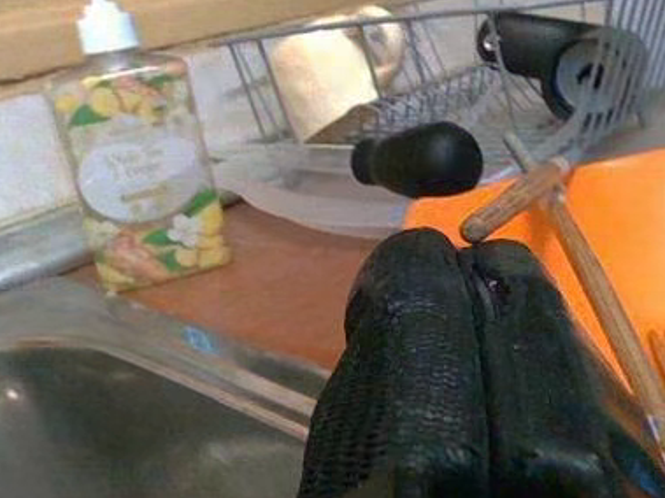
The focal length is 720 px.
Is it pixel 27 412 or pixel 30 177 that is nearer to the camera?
pixel 27 412

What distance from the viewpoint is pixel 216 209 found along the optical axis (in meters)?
0.42

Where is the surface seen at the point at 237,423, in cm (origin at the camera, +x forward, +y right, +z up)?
(27.8, -3.6, -6.6)

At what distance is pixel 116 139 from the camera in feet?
1.26

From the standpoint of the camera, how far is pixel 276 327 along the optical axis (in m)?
0.34

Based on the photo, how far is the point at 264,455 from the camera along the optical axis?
0.27 metres

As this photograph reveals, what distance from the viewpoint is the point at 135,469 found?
0.35 meters

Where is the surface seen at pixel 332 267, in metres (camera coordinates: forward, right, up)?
(0.392, 0.001, -0.010)

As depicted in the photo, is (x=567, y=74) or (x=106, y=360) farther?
(x=567, y=74)

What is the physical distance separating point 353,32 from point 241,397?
11.72 inches

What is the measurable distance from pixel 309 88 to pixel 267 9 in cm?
14.6

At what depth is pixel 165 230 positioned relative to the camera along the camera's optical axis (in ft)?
1.32

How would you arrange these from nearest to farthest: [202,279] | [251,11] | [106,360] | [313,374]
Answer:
[313,374] → [106,360] → [202,279] → [251,11]

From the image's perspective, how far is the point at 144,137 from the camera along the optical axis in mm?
387

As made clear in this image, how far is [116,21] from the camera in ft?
1.26

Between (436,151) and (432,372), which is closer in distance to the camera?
(432,372)

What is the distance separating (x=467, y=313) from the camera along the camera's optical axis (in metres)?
0.07

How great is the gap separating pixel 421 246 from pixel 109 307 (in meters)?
0.32

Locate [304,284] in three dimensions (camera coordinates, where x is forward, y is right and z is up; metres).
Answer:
(0.379, -0.014, -0.019)

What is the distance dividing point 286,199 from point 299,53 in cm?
11.3

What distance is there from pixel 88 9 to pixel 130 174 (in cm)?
9.1

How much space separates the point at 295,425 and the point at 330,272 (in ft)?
0.46

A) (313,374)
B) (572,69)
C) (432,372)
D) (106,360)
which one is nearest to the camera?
(432,372)
